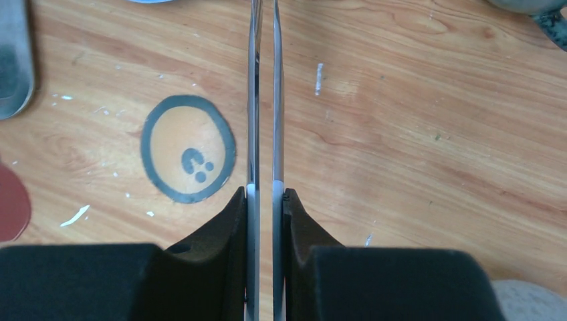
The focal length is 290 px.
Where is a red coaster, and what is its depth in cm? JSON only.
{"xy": [15, 198], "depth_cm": 26.1}
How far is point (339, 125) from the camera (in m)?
0.237
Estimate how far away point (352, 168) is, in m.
0.239
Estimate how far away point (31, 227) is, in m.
0.263
